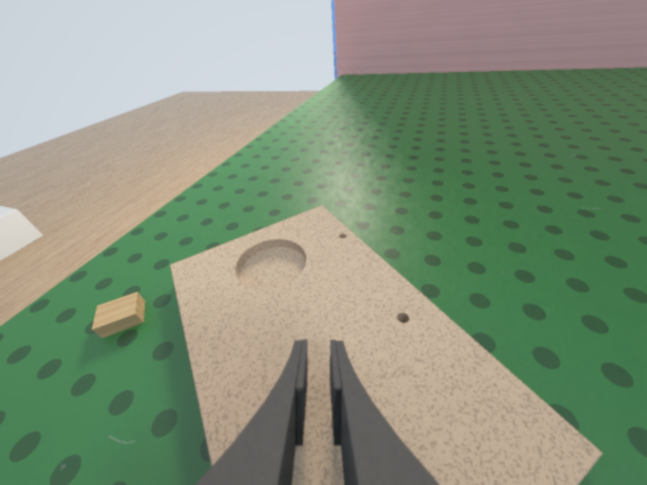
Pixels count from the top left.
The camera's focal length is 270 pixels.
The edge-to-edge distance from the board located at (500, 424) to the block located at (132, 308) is 0.022 m.
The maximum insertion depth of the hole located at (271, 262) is 0.008 m.
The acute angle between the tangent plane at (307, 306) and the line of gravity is 90 deg.
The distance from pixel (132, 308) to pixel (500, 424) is 0.188 m.
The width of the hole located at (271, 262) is 0.045 m.
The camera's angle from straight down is 49 deg.
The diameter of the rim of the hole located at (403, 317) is 0.006 m.
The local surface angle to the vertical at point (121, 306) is 90 deg.
